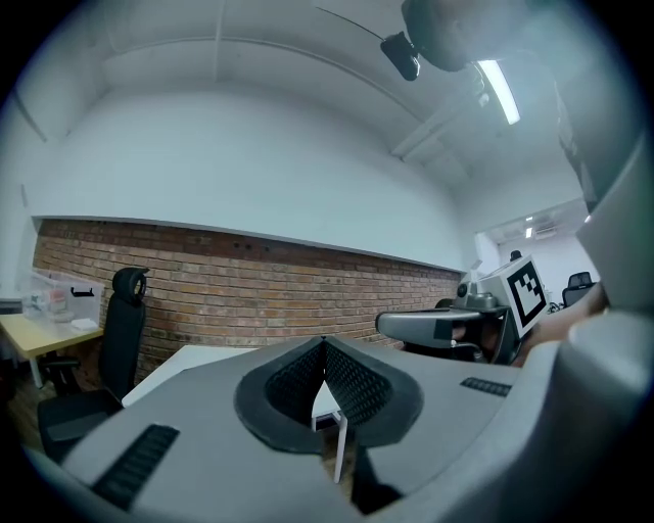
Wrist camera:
From where the picture was taken, the spot at pixel [258, 307] is about 87.8 cm away.
The camera sees the spot at pixel [315, 147] at a depth of 111.0 cm.
The spot at pixel [229, 185] is at a depth of 78.4 cm.
From the viewpoint of this photo, the spot at pixel [463, 216] is 222.2 cm away.
The spot at pixel [404, 244] appears at a camera distance of 135.7 cm.
The spot at pixel [223, 288] sits 81.0 cm from the camera.
